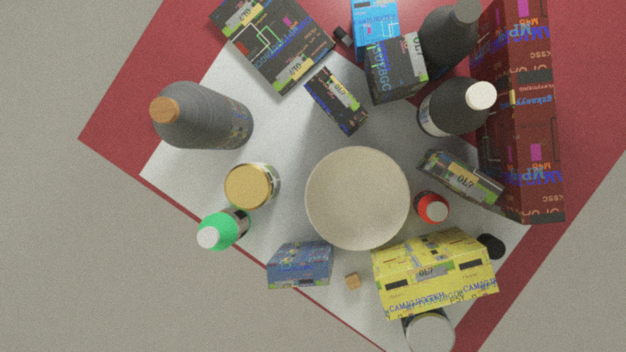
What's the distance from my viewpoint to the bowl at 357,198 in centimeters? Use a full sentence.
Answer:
The bowl at 357,198 sits 87.9 centimetres from the camera.
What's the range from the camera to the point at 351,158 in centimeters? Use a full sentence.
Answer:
The point at 351,158 appears at a camera distance of 86.2 centimetres.
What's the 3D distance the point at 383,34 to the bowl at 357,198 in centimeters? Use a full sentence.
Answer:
The bowl at 357,198 lies at a distance from the point at 383,34 of about 28.1 centimetres.
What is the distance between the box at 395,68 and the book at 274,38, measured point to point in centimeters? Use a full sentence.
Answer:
The direct distance between the box at 395,68 and the book at 274,38 works out to 26.8 centimetres.
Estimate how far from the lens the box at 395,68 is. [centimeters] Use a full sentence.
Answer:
The photo places the box at 395,68 at a depth of 68.3 centimetres.
